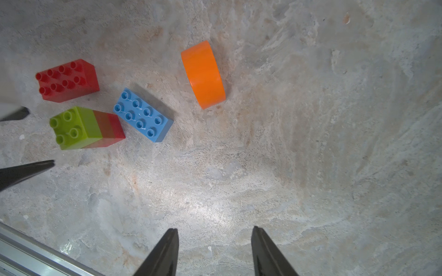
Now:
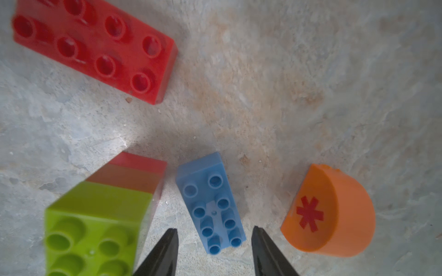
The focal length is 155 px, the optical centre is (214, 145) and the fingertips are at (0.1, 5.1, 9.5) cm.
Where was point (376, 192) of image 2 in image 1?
[244, 38]
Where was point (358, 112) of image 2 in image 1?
[185, 15]
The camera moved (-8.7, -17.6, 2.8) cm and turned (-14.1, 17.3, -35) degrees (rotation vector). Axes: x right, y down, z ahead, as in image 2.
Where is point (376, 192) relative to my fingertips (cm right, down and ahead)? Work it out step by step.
Same point in image 1: (244, 38)
Lens distortion: small
Without the rotation = (244, 38) rotated by (14.1, -17.3, 35) degrees = (275, 14)
Disparity in y = 14 − 192 = -178 px
Pixels from centre = 14 − 145 = -131 px
Depth = (focal length × move down − pixels from centre × move ahead) / disparity = (155 × (-17.6) − (-131) × 2.8) / (-178) = (-2728 − (-366.8)) / (-178) = -2361.2 / (-178) = 13.3 cm
Right of the camera ≈ 14.0 cm
Down from the camera ≈ 3.7 cm
Offset = (right, down, depth) − fingertips = (14.0, 3.7, 13.3) − (0.1, 5.1, 9.5) = (13.9, -1.4, 3.8) cm
Would closing now pinch that exact spot? no
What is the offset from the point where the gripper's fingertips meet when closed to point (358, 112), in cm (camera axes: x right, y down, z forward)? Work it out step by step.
Same point in image 1: (185, 15)
Lens distortion: small
Without the rotation = (185, 15) rotated by (14.1, -17.3, 35) degrees = (245, -78)
Disparity in y = -78 − 112 = -190 px
Pixels from centre = -78 − 145 = -223 px
Depth = (focal length × move down − pixels from centre × move ahead) / disparity = (155 × (-17.6) − (-223) × 2.8) / (-190) = (-2728 − (-624.4)) / (-190) = -2103.6 / (-190) = 11.1 cm
Right of the camera = (x − centre x) × depth / focal length = (358 − 214) × 11.1 / 155 = 10.3 cm
Down from the camera = (y − centre y) × depth / focal length = (112 − 145) × 11.1 / 155 = -2.4 cm
Offset = (right, down, depth) − fingertips = (10.3, -2.4, 11.1) − (0.1, 5.1, 9.5) = (10.2, -7.5, 1.6) cm
Would closing now pinch that exact spot? no
